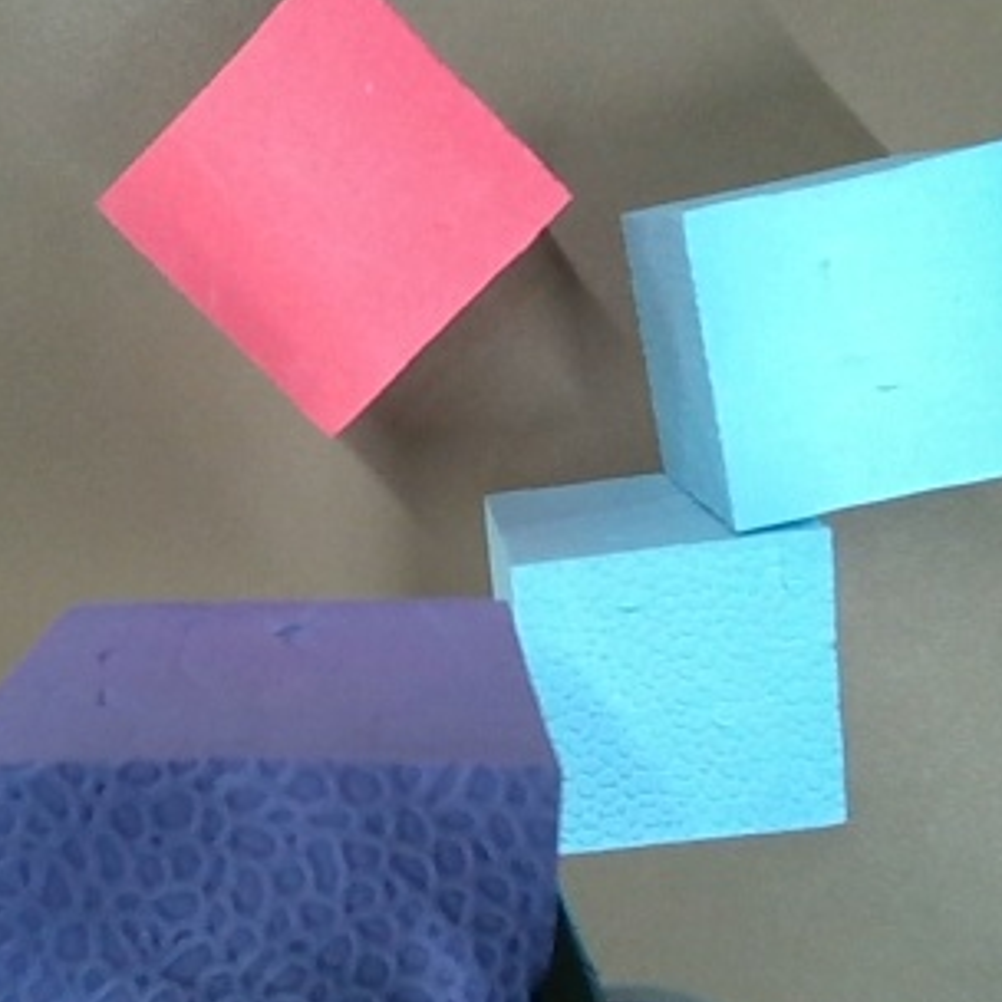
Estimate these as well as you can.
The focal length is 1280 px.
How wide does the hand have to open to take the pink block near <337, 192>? I'd say 6.0cm.
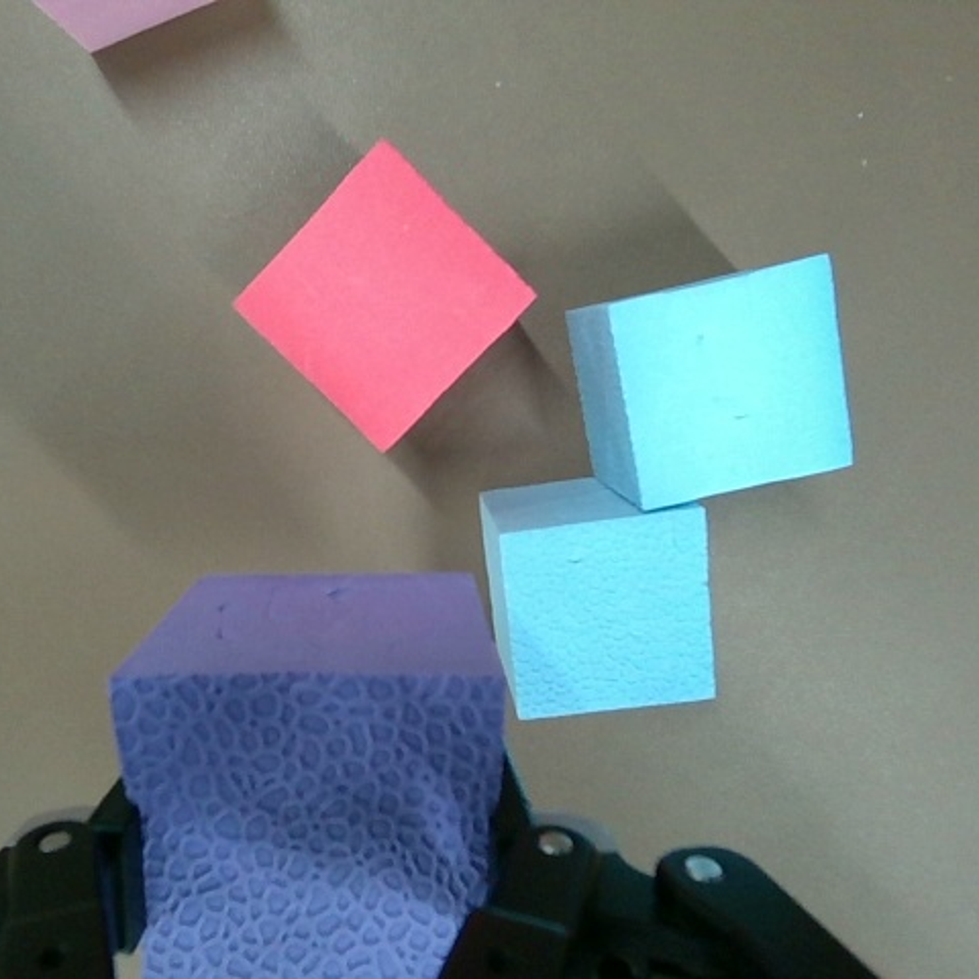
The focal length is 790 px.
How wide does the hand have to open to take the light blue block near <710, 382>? I'd say 7.5cm.
